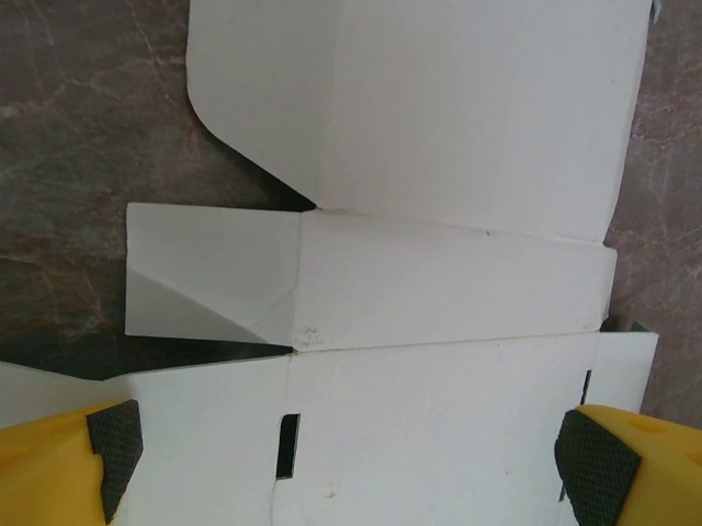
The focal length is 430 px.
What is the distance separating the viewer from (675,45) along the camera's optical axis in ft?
0.72

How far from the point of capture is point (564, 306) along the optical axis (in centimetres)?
19.0

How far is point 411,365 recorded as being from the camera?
0.15 metres

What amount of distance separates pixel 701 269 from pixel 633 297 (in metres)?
0.08

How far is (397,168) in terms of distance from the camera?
0.14 m

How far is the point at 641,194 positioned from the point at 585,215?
0.06 meters

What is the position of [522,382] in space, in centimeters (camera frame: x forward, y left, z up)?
(18.1, -7.5, -5.0)

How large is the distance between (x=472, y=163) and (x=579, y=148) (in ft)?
0.22

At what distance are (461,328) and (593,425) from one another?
0.260 ft

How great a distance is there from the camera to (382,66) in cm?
13.3

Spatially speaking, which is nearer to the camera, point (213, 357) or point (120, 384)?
point (120, 384)

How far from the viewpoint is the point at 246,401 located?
120 mm

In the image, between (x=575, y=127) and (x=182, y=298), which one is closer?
(x=182, y=298)

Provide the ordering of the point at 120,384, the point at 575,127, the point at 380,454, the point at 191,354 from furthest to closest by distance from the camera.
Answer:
1. the point at 575,127
2. the point at 380,454
3. the point at 191,354
4. the point at 120,384

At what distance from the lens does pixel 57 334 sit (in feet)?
0.36

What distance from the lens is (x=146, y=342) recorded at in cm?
12.0

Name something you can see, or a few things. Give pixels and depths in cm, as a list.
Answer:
- sheet (462, 133): 15.2 cm

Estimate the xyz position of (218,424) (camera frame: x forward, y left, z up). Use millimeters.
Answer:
(116, 34, -43)
